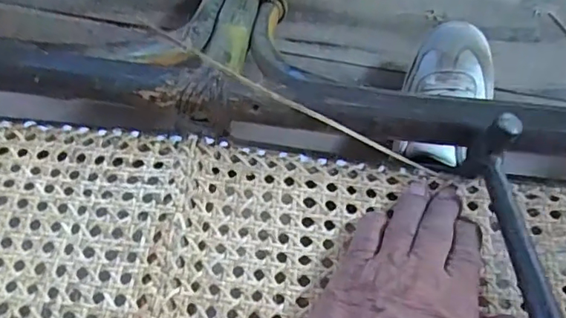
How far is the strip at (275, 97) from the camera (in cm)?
33.8
